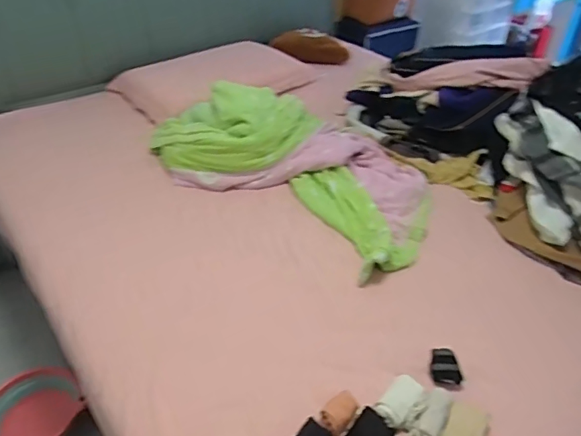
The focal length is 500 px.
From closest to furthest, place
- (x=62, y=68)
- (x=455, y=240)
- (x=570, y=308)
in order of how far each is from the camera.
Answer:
(x=570, y=308) → (x=455, y=240) → (x=62, y=68)

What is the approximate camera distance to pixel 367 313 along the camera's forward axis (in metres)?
1.156

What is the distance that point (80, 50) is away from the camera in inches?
77.69

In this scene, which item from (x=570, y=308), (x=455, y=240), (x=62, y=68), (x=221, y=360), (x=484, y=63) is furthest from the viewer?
(x=62, y=68)

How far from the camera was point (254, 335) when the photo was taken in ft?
3.504

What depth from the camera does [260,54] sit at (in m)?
2.107

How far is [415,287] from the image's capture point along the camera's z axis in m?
1.213

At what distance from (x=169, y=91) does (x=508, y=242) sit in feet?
4.809

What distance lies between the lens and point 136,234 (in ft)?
4.120

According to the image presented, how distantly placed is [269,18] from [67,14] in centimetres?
89.2

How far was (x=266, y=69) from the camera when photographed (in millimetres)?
2124

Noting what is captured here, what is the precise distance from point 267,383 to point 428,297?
0.458 meters

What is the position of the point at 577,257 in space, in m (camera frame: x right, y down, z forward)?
(0.707, 0.097, 1.223)

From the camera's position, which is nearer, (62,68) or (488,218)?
(488,218)

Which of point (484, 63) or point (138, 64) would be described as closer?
point (484, 63)

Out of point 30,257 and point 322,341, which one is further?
point 30,257

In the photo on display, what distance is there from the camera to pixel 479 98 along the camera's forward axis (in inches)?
65.32

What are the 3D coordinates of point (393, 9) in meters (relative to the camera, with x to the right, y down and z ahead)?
(0.555, -1.127, 2.684)

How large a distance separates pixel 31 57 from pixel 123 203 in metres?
0.833

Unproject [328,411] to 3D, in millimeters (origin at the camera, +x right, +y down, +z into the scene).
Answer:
(69, 353, 904)

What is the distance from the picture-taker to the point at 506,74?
1670 mm

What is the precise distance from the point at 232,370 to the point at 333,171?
0.752 m

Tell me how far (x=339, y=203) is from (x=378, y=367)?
51.7 centimetres
